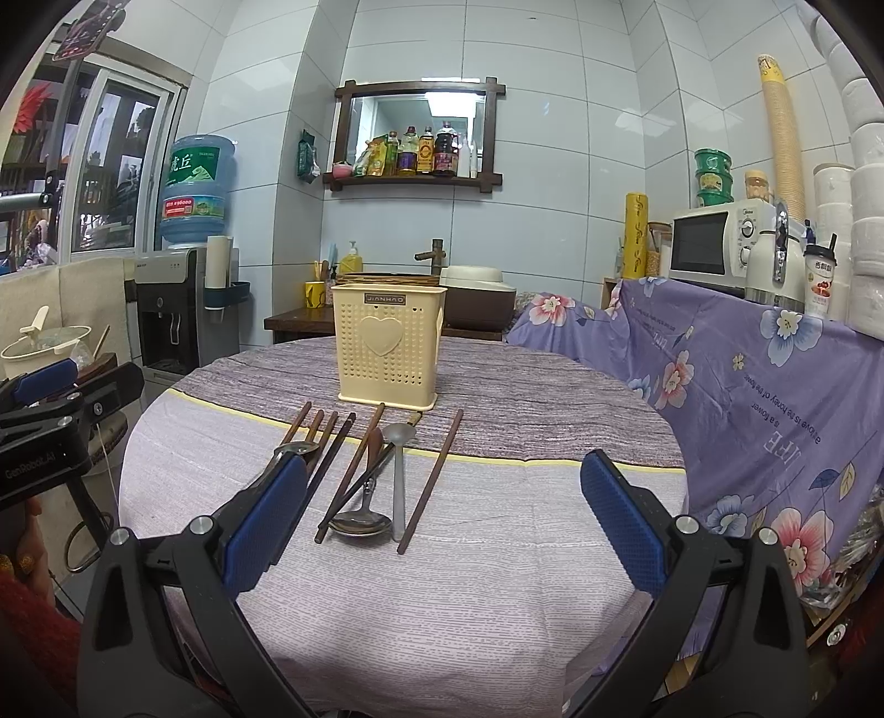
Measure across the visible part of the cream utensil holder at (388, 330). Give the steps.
Physical size ~ 13.5 cm
Edge pixels: (336, 343), (438, 349)
Apparent size = sqrt((438 - 336)**2 + (349 - 343)**2) = 102 px
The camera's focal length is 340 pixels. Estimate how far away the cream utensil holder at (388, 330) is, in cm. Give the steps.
Depth = focal length * physical size / apparent size = 340 * 13.5 / 102 = 45.0 cm
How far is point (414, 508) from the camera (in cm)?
25.6
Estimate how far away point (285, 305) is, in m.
1.20
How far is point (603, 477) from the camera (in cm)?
8.9
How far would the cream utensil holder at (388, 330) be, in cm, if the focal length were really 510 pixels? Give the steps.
Depth = focal length * physical size / apparent size = 510 * 13.5 / 102 = 67.5 cm
